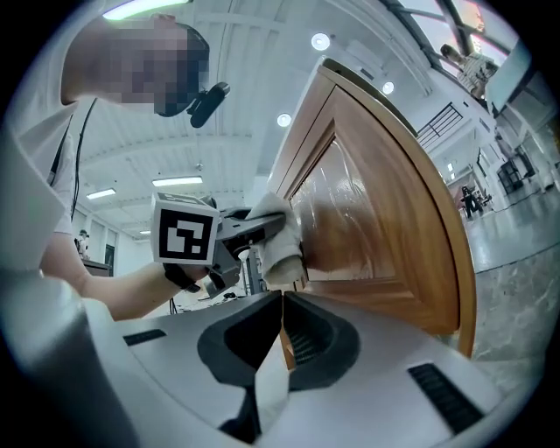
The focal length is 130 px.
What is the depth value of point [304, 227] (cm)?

It's roughly 24.7 centimeters from the lens.

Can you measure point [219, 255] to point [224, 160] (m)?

Estimated: 3.428 meters.

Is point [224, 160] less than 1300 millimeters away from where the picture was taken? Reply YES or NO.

NO

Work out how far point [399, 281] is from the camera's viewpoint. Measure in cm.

Its depth is about 8.8 centimeters.

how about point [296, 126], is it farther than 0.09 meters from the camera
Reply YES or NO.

YES

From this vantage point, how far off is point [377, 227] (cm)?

Estimated at 10.9 centimeters.

